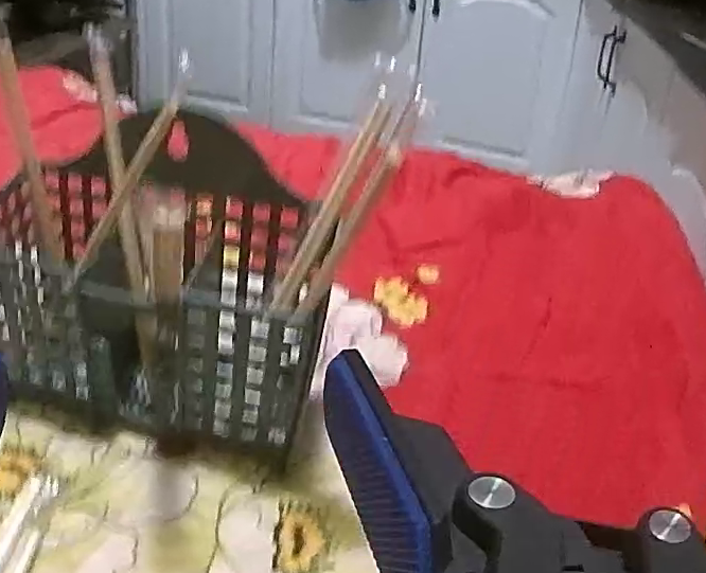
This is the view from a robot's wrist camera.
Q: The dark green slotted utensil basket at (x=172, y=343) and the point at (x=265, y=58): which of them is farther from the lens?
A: the point at (x=265, y=58)
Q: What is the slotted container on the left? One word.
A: Basket
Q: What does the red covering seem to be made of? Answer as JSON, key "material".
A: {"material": "fabric"}
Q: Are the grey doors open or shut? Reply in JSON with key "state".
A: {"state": "shut"}
